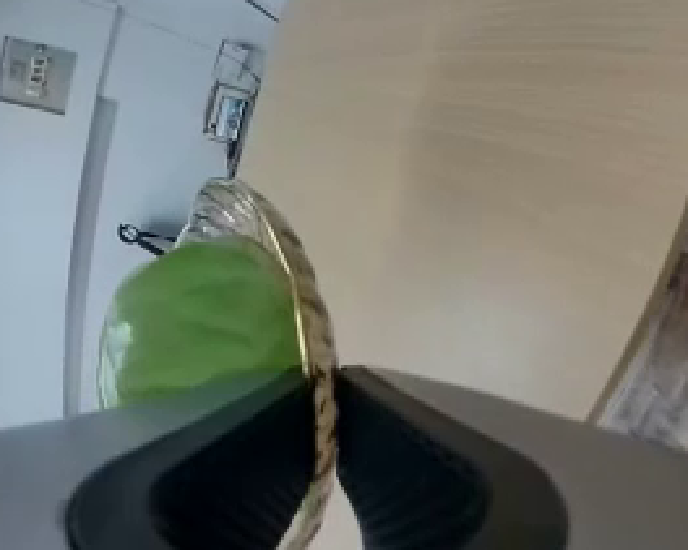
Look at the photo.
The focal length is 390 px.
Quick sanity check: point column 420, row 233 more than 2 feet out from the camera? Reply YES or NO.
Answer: NO
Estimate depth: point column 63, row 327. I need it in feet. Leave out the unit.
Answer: 9.9
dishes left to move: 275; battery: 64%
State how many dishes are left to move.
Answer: There are 275 dishes left to move.
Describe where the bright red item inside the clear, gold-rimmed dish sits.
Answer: The item in the clear, gold-rimmed dish is green, not red, and it sits to the left of the rim held by the gripper.
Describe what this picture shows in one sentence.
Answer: A gripper with dark fingers holds the rim of a clear, gold-edged dish with something green in it, beside a pale wooden surface and a white wall.
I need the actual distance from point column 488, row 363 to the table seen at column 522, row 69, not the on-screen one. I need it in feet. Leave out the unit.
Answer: 0.8
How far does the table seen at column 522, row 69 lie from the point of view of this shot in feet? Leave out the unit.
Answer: 0.9
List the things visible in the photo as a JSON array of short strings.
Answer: ["gripper fingers", "clear dish with a gold rim", "green item", "pale wooden surface", "white wall", "wall plate", "wire-framed object", "black object with a ring-shaped end"]
